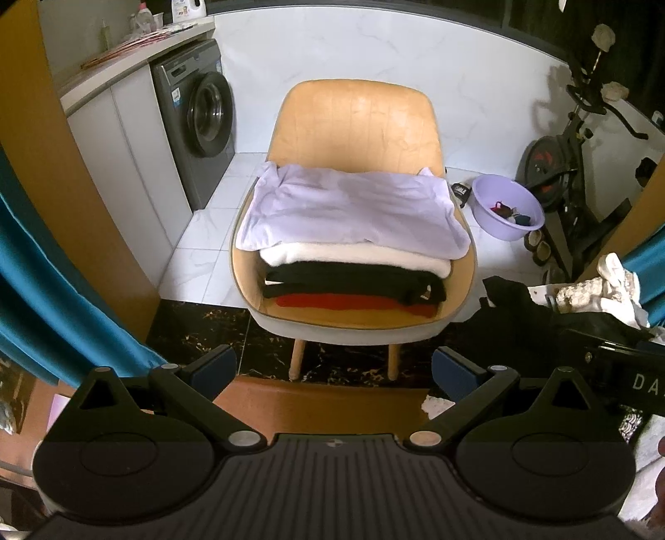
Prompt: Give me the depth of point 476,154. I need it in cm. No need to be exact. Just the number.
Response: 184

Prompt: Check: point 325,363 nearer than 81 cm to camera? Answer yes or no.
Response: No.

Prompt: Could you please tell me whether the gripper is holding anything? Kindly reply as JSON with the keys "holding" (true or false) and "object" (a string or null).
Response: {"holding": false, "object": null}

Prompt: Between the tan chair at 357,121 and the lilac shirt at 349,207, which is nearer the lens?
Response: lilac shirt

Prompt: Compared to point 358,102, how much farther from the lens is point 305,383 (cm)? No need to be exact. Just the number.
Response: 31

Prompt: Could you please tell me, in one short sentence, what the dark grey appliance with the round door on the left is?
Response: It is a front-loading washing machine.

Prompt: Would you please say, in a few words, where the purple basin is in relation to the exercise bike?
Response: Next to the exercise bike

